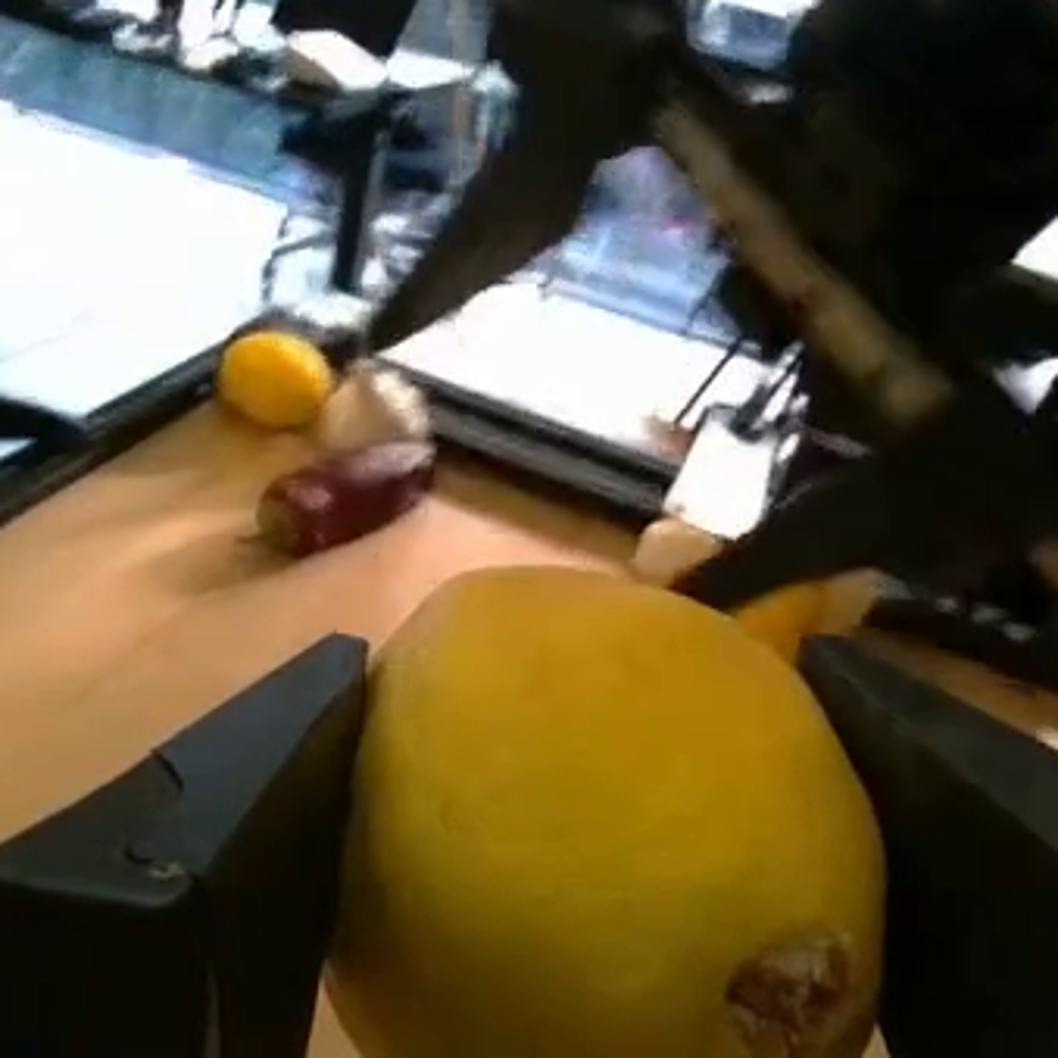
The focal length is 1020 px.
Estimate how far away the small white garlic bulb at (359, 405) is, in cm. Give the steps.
Physical size ~ 5.7 cm
Edges: (321, 412), (420, 396)
Size in the image = sqrt((420 - 321)**2 + (412 - 396)**2) = 100 px
Distance from the camera = focal length * physical size / size in the image = 1020 * 5.7 / 100 = 58.1 cm
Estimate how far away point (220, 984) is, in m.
0.065
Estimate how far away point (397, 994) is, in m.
0.082
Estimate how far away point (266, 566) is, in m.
0.488
